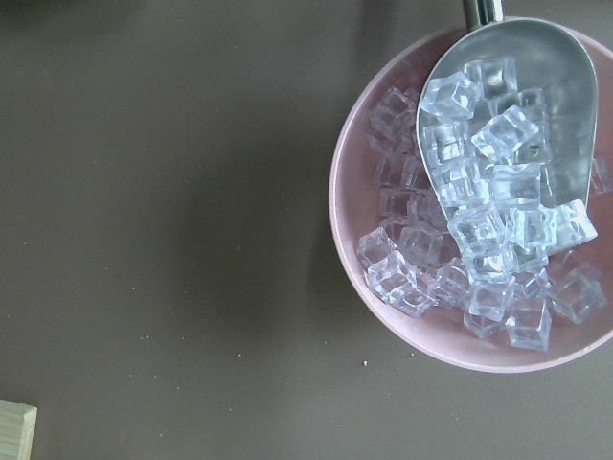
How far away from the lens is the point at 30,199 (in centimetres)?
34.9

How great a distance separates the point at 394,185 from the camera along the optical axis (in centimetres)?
31.8

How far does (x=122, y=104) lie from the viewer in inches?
13.72

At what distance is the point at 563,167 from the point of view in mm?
263

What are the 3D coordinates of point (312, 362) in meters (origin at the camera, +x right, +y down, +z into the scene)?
(0.004, 0.106, 0.350)

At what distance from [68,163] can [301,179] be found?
18.4 cm

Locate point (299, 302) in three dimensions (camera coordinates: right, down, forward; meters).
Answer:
(-0.007, 0.058, 0.350)

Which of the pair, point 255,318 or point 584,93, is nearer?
point 584,93

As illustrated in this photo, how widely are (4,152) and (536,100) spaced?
1.260 feet

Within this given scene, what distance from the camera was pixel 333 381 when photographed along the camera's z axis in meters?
0.350

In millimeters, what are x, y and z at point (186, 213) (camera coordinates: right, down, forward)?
(-96, -12, 349)

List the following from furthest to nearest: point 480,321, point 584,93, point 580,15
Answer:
point 580,15 → point 480,321 → point 584,93

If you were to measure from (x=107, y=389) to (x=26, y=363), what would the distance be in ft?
0.223

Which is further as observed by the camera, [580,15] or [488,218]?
[580,15]

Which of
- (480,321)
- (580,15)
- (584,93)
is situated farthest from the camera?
(580,15)

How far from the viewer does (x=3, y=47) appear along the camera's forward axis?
348 millimetres

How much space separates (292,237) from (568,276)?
7.52 inches

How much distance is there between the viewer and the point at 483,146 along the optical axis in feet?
0.841

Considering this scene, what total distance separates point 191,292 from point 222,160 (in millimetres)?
107

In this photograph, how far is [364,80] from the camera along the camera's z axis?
348 mm

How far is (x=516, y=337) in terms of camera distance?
26.9cm

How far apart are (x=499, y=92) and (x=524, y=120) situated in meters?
0.024

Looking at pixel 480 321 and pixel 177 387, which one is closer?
pixel 480 321
